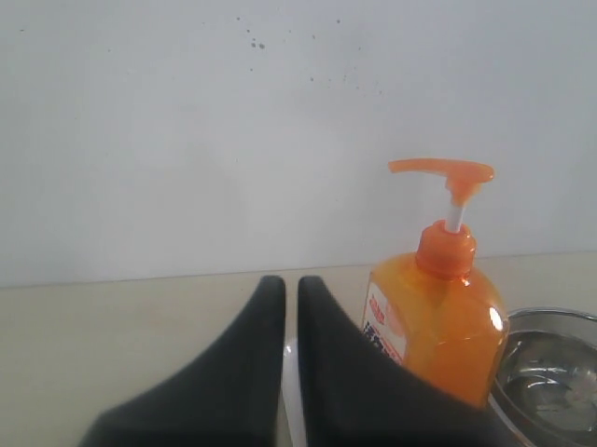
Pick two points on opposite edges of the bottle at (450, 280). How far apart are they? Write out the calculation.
Actual span ≈ 8.3 cm
Endpoints: (374, 268), (494, 288)
Apparent span = sqrt((494 - 374)^2 + (288 - 268)^2) = 122 px
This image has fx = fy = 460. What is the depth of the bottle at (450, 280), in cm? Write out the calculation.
Distance from the camera = focal length * actual span / apparent span = 460 * 8.3 / 122 = 31.3 cm
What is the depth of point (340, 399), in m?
0.06
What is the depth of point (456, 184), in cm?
29.1
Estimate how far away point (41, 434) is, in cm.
41.9
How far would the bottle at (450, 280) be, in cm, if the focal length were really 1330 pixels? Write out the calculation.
Distance from the camera = focal length * actual span / apparent span = 1330 * 8.3 / 122 = 90.5 cm
